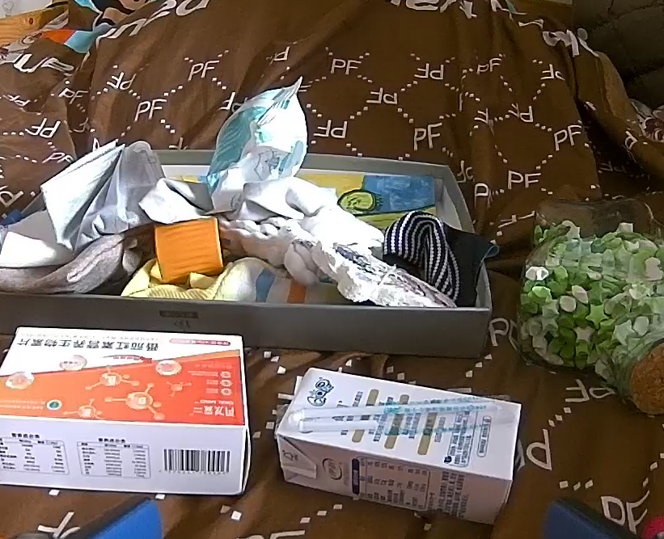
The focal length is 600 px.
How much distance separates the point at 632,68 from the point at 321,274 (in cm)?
64.9

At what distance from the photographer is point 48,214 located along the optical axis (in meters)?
0.38

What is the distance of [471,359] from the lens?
13.99 inches

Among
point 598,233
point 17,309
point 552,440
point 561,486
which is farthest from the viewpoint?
point 598,233

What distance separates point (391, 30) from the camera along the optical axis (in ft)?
2.33

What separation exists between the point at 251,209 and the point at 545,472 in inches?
9.43

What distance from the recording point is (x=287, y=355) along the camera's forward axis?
0.35 metres

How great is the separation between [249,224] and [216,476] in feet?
0.56

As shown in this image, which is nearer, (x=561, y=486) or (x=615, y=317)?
(x=561, y=486)

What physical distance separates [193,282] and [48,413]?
0.14 metres

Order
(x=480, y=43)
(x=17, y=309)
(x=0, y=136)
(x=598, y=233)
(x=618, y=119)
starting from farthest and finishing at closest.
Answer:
(x=480, y=43), (x=618, y=119), (x=0, y=136), (x=598, y=233), (x=17, y=309)

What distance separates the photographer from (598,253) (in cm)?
36.2

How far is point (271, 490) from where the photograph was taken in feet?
0.94

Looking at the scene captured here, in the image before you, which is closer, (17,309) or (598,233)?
(17,309)

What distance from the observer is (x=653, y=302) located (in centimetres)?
31.6

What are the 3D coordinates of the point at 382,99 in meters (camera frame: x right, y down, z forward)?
(0.054, -0.191, 0.652)

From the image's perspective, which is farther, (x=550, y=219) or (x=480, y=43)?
(x=480, y=43)

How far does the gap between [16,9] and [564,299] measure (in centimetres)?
135.5

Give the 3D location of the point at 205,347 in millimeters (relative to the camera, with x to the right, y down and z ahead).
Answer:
(-67, 40, 311)

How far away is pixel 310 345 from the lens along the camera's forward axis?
1.170 feet

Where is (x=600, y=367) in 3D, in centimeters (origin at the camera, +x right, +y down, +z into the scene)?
(16.5, 5.6, 33.8)

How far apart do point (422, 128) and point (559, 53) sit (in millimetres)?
251

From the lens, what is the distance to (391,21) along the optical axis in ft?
2.36
